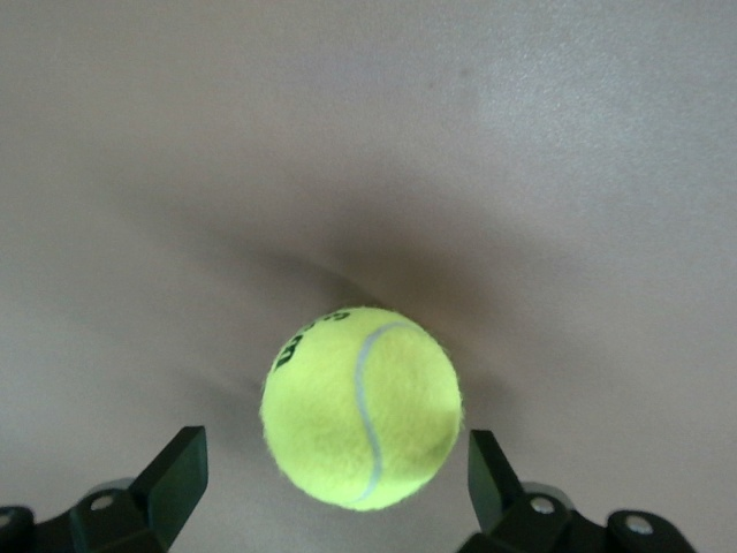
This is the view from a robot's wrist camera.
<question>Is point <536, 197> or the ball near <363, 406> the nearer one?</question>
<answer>The ball near <363, 406></answer>
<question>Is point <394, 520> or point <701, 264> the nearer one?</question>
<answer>Point <701, 264></answer>
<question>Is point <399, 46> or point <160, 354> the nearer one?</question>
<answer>Point <399, 46></answer>
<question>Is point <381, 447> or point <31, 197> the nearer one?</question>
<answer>Point <381, 447></answer>
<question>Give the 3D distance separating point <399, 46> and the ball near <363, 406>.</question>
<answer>124 mm</answer>
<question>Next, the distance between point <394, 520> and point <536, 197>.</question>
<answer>158 mm</answer>
